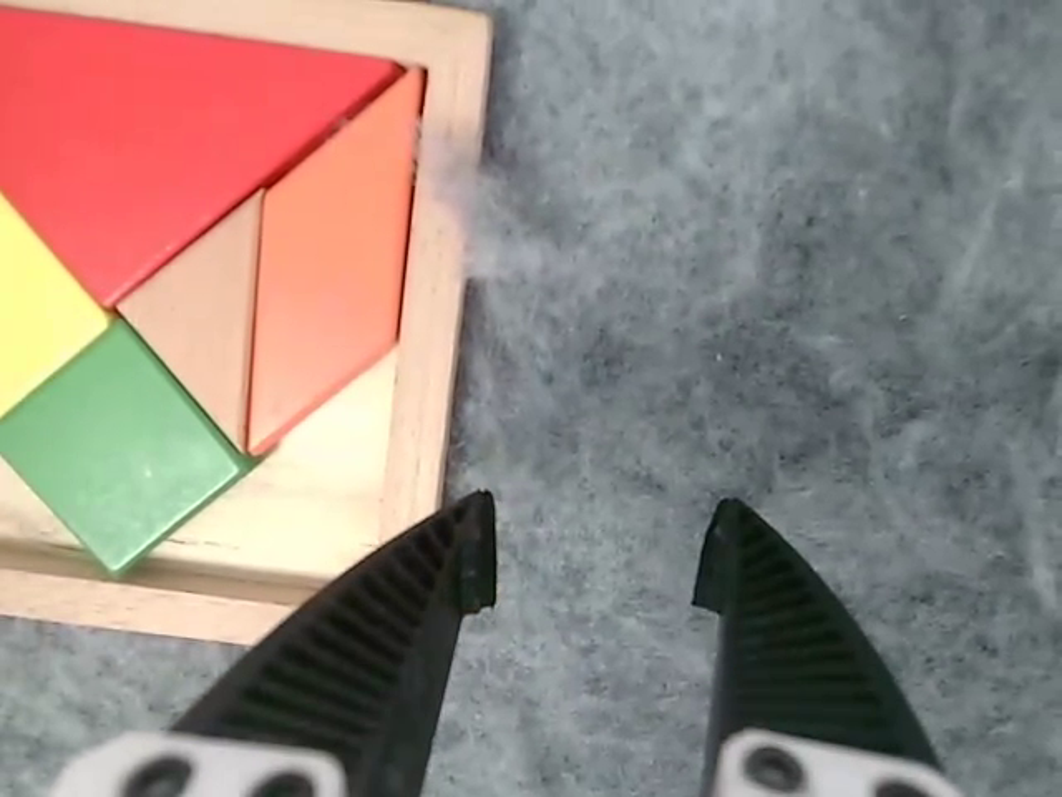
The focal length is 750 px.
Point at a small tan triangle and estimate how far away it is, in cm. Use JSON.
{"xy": [198, 324], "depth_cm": 14.8}
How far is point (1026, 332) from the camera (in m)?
0.149
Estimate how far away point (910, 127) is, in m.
0.144
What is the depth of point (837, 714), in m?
0.083
